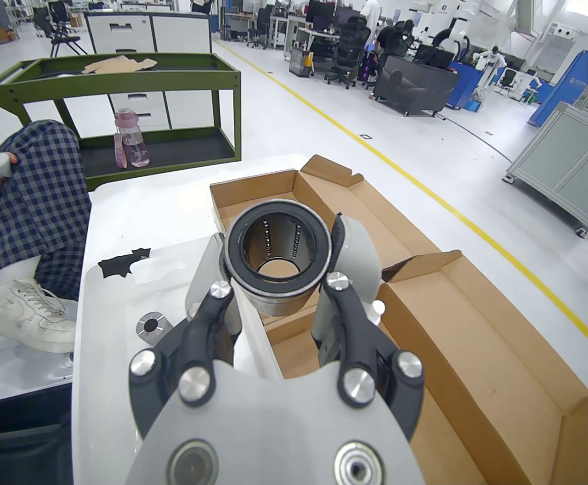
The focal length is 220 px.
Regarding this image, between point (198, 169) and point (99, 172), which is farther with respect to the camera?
point (99, 172)

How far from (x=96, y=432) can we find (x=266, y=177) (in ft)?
1.656

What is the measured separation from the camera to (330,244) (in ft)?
0.344

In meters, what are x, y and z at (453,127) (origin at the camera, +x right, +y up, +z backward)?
(2.794, 1.776, -3.457)

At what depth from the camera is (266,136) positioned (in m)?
2.170

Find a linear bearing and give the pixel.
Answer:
[278, 250]

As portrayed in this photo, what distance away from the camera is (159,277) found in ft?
1.148

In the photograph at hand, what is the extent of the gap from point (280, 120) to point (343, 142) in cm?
76.9

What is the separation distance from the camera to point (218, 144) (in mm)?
1080

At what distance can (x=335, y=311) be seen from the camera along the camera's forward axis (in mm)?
82

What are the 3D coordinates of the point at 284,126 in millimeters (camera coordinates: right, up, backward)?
(-23, 1186, -2400)

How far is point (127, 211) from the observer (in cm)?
49.1

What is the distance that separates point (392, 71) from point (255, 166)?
4055 millimetres

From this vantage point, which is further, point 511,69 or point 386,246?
point 511,69

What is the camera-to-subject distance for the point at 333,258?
0.102 m

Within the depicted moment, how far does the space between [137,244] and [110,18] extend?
165.9 centimetres

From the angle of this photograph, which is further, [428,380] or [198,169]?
[198,169]

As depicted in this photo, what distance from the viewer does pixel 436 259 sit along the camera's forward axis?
1.331 ft
